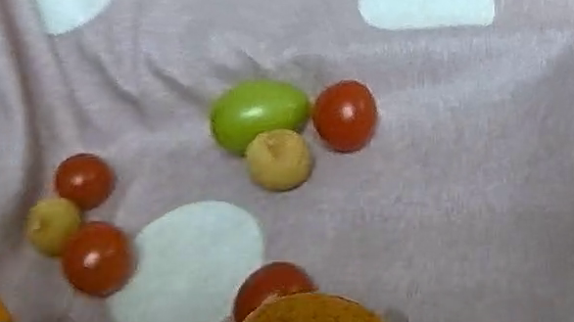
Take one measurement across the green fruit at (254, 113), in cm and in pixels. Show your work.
True size ≈ 4.4 cm
Edge pixels: (211, 131), (304, 93)
Size in pixels = √((304 - 211)² + (131 - 93)²) = 100 px
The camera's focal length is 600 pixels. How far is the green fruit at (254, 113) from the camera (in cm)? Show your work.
Distance from the camera = focal length · true size / size in pixels = 600 · 4.4 / 100 = 26.4 cm
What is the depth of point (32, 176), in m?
0.27
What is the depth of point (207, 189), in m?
0.27
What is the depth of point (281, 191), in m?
0.26
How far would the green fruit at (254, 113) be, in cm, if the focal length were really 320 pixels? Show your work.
Distance from the camera = focal length · true size / size in pixels = 320 · 4.4 / 100 = 14.1 cm
